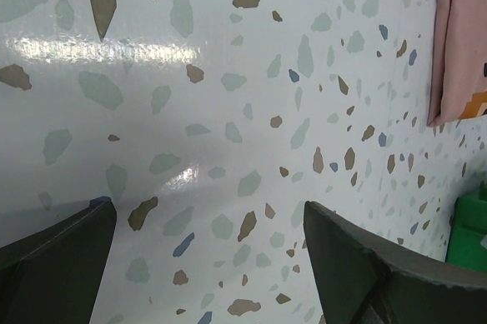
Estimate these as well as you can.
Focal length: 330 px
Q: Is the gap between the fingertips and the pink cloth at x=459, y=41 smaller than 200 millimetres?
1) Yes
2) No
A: 2) No
